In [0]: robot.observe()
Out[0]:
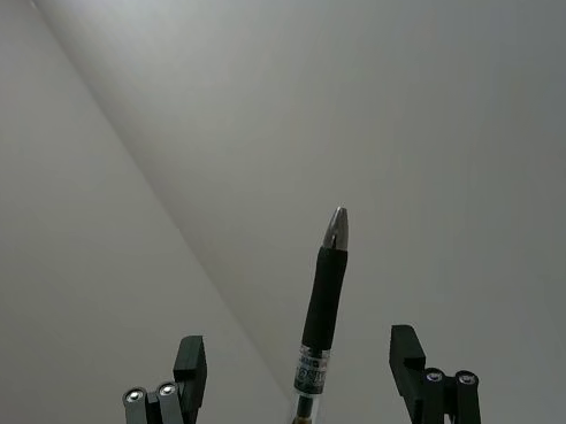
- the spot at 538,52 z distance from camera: 9.3 inches.
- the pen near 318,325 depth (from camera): 6.8 inches.
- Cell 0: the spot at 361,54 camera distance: 13.1 inches.
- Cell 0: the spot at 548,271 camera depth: 11.5 inches.
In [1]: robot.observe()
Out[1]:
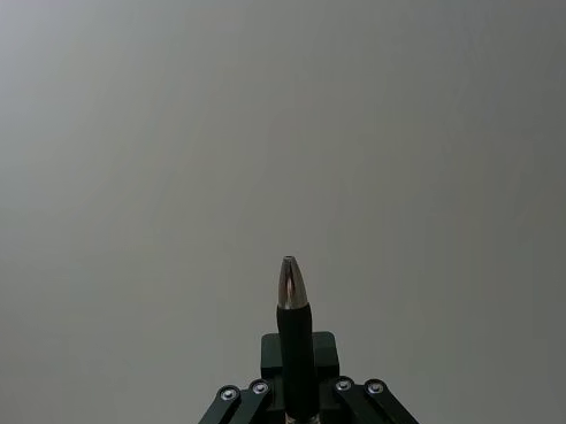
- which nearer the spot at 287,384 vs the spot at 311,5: The spot at 287,384.
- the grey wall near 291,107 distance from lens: 13.3 inches.
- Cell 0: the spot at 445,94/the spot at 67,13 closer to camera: The spot at 445,94.
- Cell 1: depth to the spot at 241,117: 14.0 inches.
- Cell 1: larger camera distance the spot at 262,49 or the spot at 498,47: The spot at 262,49.
